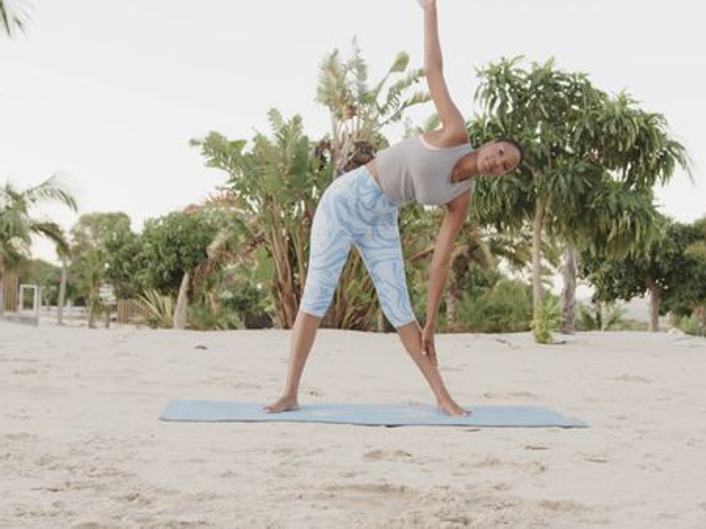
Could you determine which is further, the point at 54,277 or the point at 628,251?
the point at 54,277

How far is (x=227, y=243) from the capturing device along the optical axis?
13.9 m

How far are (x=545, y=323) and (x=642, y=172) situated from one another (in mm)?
3432

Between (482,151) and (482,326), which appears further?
(482,326)

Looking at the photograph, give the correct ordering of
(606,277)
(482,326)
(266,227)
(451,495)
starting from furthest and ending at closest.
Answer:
(606,277) → (482,326) → (266,227) → (451,495)

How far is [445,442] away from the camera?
3768 millimetres

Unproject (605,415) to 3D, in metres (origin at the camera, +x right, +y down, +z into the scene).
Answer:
(1.37, 0.82, 4.80)

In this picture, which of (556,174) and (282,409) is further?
(556,174)

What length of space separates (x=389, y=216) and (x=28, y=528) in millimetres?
2630

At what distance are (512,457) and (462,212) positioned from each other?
55.9 inches

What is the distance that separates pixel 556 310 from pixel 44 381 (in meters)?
7.48

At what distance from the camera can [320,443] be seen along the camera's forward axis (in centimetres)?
368

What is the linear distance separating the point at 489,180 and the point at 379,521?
10658 millimetres

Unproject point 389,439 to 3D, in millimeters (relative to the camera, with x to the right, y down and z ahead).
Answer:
(156, 753, 3835)

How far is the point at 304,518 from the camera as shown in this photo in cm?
249

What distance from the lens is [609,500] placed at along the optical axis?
9.12 feet

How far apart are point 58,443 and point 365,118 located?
9.95 meters

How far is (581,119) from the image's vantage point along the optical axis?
1285 centimetres

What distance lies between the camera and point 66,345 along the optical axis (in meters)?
8.62

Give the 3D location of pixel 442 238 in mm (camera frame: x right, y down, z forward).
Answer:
(452, -131, 4489)

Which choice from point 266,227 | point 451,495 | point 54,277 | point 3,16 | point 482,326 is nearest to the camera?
point 451,495

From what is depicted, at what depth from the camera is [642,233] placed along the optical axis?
43.4 ft

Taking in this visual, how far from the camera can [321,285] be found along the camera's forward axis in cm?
459
